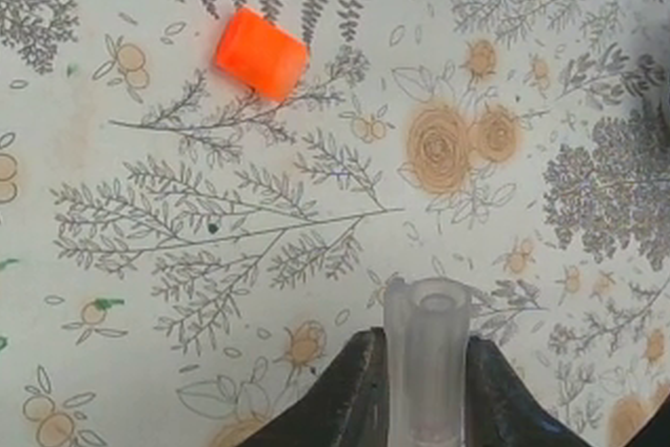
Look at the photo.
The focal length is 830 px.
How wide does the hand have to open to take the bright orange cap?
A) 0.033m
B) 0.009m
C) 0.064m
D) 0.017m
A) 0.033m

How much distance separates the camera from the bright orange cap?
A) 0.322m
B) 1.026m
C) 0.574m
A) 0.322m

